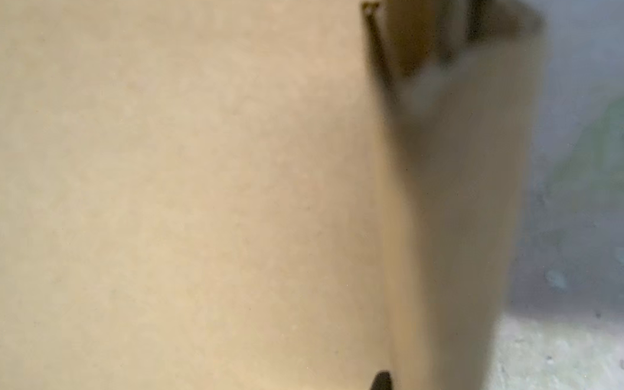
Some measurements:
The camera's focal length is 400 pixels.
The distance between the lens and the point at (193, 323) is 15.9 cm.
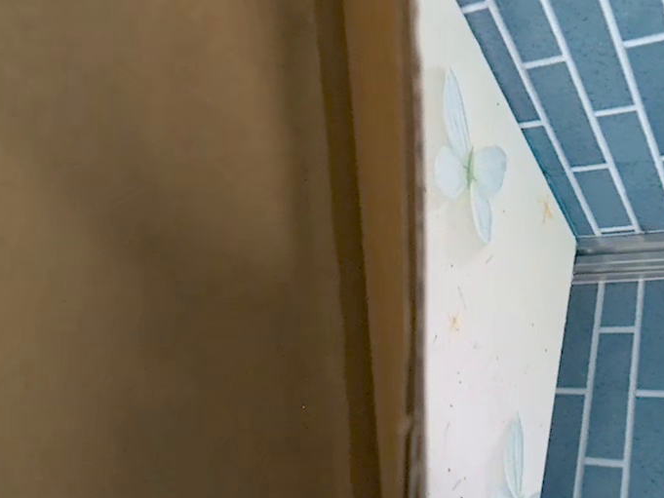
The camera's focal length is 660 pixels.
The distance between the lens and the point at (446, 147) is 44.9 cm.
